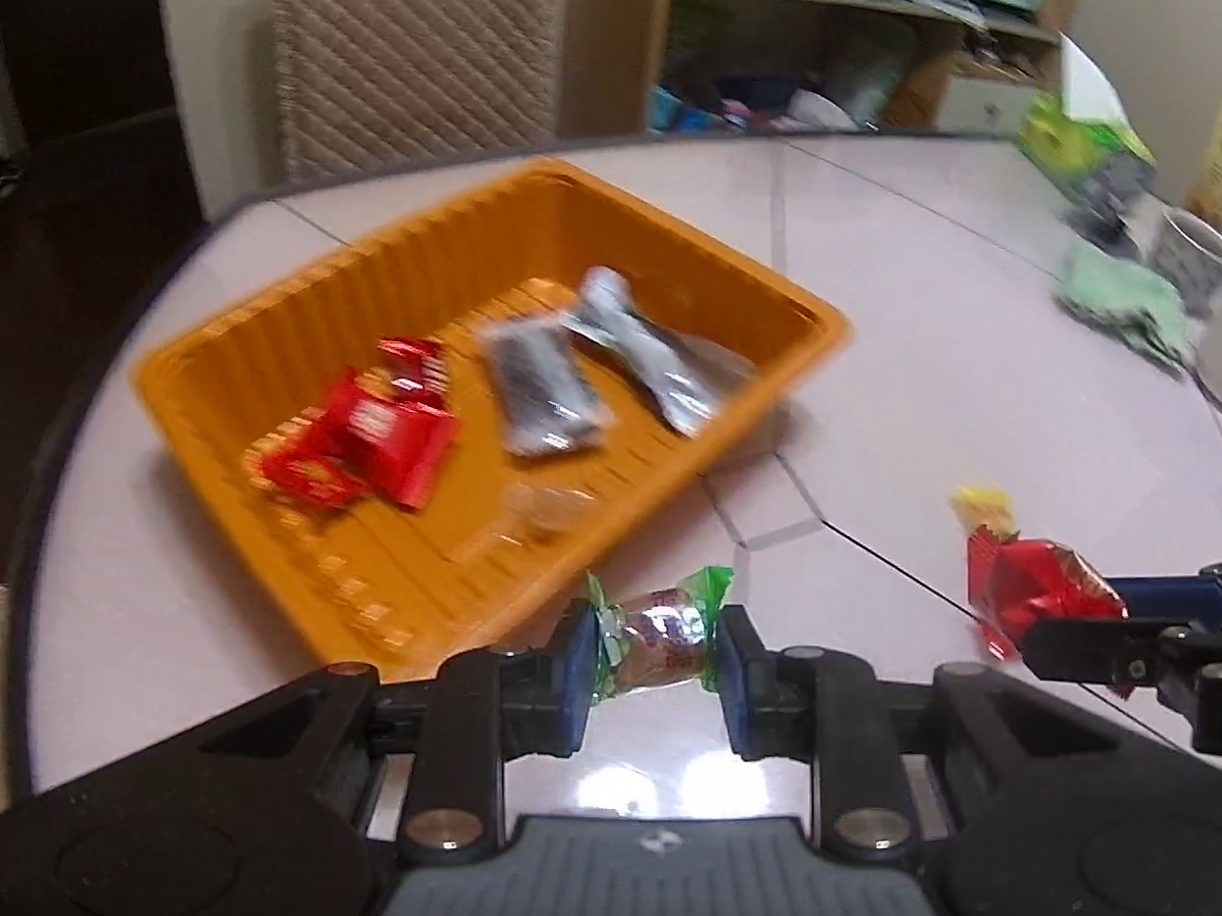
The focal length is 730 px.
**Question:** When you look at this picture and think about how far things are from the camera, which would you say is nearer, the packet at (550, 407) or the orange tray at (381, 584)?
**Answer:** The orange tray.

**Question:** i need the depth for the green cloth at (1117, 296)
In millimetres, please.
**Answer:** 494 mm.

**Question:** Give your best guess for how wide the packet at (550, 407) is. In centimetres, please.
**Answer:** 4.1 cm.

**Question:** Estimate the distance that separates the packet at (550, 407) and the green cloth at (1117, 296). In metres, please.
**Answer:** 0.455 m.

